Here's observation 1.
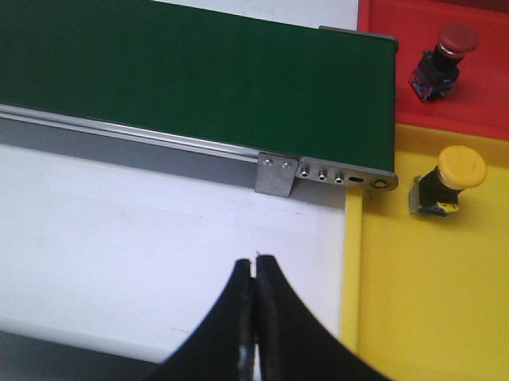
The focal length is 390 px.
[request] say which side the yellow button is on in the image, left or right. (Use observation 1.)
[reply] right
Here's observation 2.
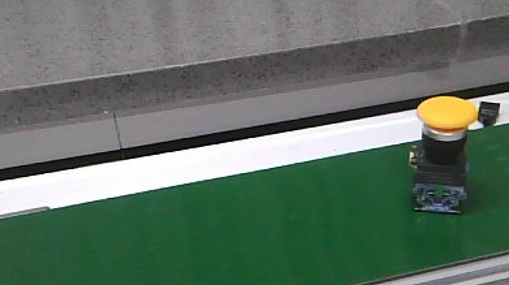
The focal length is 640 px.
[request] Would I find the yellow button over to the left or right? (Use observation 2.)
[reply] right
